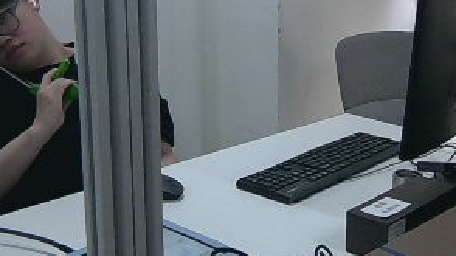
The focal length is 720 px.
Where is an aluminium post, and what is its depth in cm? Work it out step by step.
Location: (120, 48)
Endpoints: (77, 51), (158, 48)
Span in pixels = sqrt((158 - 77)^2 + (51 - 48)^2) = 81 px
Actual span ≈ 6.6 cm
Distance from the camera = focal length * actual span / span in pixels = 720 * 6.6 / 81 = 58.7 cm
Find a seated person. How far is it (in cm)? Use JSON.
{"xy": [11, 134], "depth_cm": 154.3}
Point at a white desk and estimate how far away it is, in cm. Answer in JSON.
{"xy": [253, 230], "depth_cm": 123.5}
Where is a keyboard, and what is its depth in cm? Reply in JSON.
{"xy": [320, 166], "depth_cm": 150.7}
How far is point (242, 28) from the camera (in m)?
2.649
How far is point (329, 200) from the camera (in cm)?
137.3
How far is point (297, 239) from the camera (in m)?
1.203
